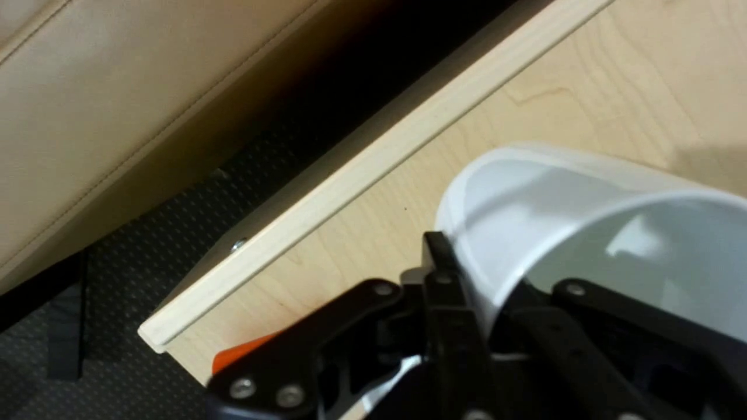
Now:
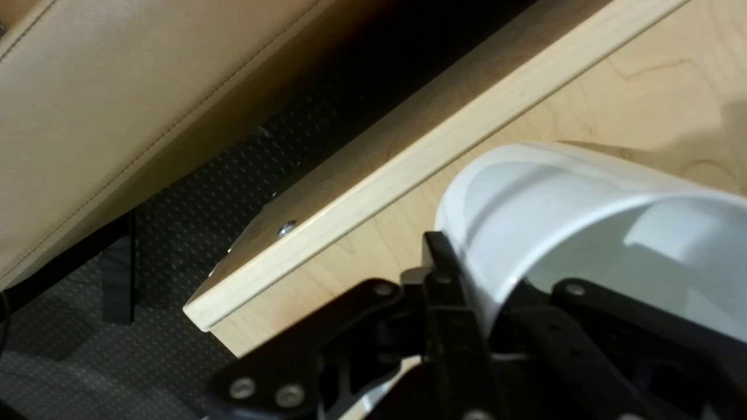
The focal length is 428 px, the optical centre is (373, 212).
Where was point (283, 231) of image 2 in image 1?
[235, 246]
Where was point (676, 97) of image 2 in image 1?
[560, 119]
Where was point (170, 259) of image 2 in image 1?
[123, 307]
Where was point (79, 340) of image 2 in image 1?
[19, 402]
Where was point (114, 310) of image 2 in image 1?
[61, 365]
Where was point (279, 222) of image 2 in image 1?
[230, 242]
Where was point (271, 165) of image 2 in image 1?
[229, 206]
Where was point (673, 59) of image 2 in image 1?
[554, 88]
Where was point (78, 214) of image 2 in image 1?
[33, 245]
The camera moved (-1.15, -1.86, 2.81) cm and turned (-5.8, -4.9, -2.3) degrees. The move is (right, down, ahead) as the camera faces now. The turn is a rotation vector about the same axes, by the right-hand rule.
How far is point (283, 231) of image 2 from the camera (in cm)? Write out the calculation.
Same point in image 1: (235, 246)
Lens distortion: small
Without the rotation = (235, 246) rotated by (5.8, 4.9, 2.3) degrees = (274, 198)
Shift in y = 198 - 231 = -33 px
Pixels from centre = 198 - 212 = -14 px
Depth = (focal length × move down - pixels from centre × move ahead) / shift = (428 × (-1.86) - (-14) × 2.81) / (-33) = (-796.08 - (-39.34)) / (-33) = -756.74 / (-33) = 22.9 cm
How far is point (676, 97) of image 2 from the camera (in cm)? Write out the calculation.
Same point in image 1: (560, 119)
Lens distortion: small
Without the rotation = (560, 119) rotated by (5.8, 4.9, 2.3) degrees = (616, 76)
Shift in x = 616 - 676 = -60 px
Pixels from centre = 616 - 373 = 243 px
Depth = (focal length × move right - pixels from centre × move ahead) / shift = (428 × (-1.15) - 243 × 2.81) / (-60) = (-492.2 - 682.83) / (-60) = -1175.03 / (-60) = 19.6 cm
